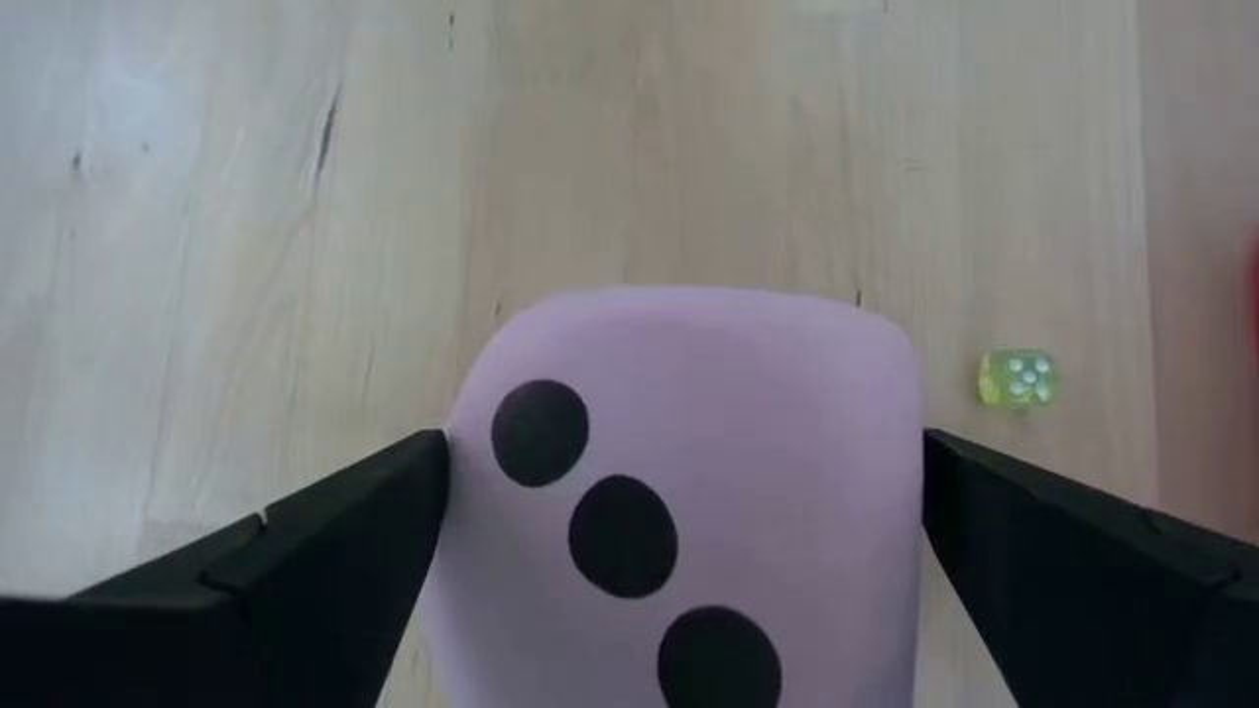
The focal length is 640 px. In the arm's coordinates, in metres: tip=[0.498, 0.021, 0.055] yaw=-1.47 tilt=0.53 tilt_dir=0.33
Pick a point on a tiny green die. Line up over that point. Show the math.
Tiny green die: at (1016, 370)
Spot straight below the gripper: (689, 457)
Gap right in the picture ~ 0.082 m
Gap up in the picture ~ 0.022 m
Picture right, in the arm's axes = (cos(yaw), sin(yaw)) = (cos(-1.47), sin(-1.47)) = (0.101, -0.995)
Picture up, in the arm's axes = (-sin(yaw), cos(yaw)) = (0.995, 0.101)
Move = gap right * picture right + gap up * picture up = 0.082 * (0.101, -0.995) + 0.022 * (0.995, 0.101) = (0.030, -0.079) m
Goal = tip + move = (0.498, 0.021) + (0.030, -0.079) = (0.528, -0.058) m
Length of the move = sqrt(0.030**2 + (-0.079)**2) = 0.085 m
Already lined up (within 0.02 m)? 0.085 >= 0.02, so no
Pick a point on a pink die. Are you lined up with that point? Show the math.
Pink die: at (675, 567)
Spot straight below the gripper: (689, 457)
Gap right in the picture ~ -0.002 m
Gap up in the picture ~ -0.016 m
Picture right, in the arm's axes = (cos(yaw), sin(yaw)) = (cos(-1.47), sin(-1.47)) = (0.101, -0.995)
Picture up, in the arm's axes = (-sin(yaw), cos(yaw)) = (0.995, 0.101)
Move = gap right * picture right + gap up * picture up = -0.002 * (0.101, -0.995) + (-0.016) * (0.995, 0.101) = (-0.016, 0.000) m
Goal = tip + move = (0.498, 0.021) + (-0.016, 0.000) = (0.482, 0.021) m
Length of the move = sqrt((-0.016)**2 + 0.000**2) = 0.016 m
Lined up (within 0.02 m)? 0.016 < 0.02, so yes
